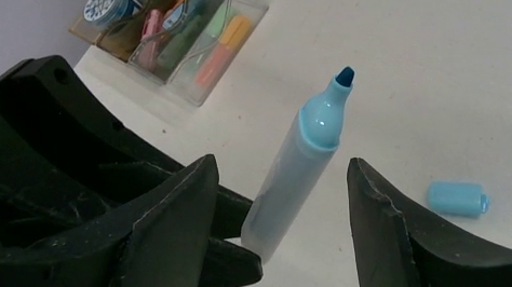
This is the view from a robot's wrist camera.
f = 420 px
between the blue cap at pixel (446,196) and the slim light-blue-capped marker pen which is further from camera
the blue cap
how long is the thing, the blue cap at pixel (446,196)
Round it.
5 centimeters
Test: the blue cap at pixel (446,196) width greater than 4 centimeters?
no
